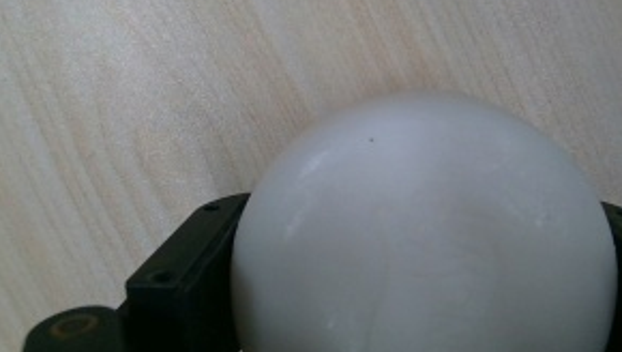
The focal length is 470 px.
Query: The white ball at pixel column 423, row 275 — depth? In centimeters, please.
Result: The white ball at pixel column 423, row 275 sits about 6.2 cm away.
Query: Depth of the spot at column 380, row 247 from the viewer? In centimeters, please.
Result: It's 6.3 cm away.
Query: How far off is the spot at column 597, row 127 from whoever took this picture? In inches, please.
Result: That's 3.9 in.
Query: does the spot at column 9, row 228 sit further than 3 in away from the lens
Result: yes
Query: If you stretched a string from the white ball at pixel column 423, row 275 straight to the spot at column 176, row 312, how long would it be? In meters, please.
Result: ~0.035 m
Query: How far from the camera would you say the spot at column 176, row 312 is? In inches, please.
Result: 2.6 in.
